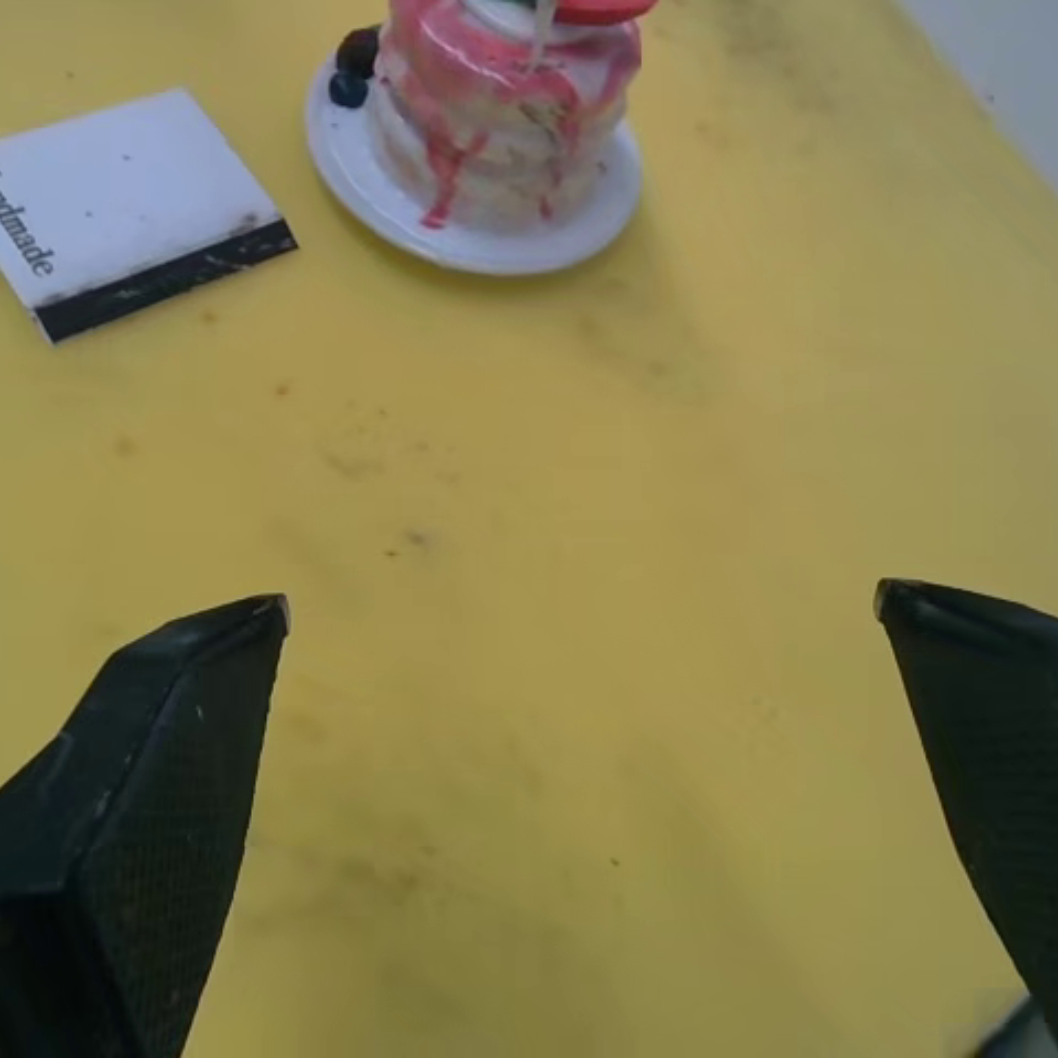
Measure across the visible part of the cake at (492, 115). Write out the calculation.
Real span ≈ 8.4 cm
Edges: (369, 115), (622, 115)
Span in the image = 622 - 369 = 253 px
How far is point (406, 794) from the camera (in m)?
0.225
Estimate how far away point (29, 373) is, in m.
0.244
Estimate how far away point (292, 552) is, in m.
0.242
